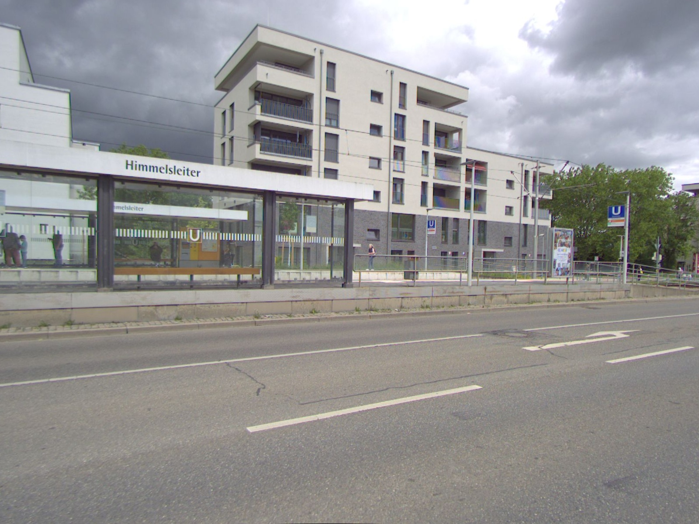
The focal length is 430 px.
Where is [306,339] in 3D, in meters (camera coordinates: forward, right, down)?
(8.19, -0.83, 1.43)

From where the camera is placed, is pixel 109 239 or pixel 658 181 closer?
pixel 109 239

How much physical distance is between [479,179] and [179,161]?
141ft

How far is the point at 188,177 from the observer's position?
9269 mm

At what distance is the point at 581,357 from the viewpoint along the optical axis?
7176mm

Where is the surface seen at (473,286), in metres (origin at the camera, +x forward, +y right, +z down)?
(14.50, 4.12, 0.79)

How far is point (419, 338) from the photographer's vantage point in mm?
8507

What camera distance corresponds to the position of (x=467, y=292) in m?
14.4

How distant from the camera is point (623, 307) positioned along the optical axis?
15637mm

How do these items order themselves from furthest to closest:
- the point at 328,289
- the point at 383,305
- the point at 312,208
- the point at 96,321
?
the point at 312,208
the point at 383,305
the point at 328,289
the point at 96,321

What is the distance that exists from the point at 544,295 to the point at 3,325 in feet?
54.2

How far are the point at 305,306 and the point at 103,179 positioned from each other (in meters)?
5.32

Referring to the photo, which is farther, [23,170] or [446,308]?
[446,308]

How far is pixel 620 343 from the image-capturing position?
8500mm

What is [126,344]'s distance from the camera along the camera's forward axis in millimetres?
7510

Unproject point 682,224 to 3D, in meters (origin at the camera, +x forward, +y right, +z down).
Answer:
(80.66, 60.37, -6.52)

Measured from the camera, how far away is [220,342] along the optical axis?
7980 millimetres

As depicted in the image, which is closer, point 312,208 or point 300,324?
point 300,324

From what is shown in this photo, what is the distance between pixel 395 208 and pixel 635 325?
30427mm

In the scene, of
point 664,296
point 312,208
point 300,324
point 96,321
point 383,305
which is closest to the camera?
point 96,321

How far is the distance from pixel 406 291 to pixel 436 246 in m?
31.8

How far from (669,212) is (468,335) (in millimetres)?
86930

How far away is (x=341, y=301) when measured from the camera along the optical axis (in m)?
11.7
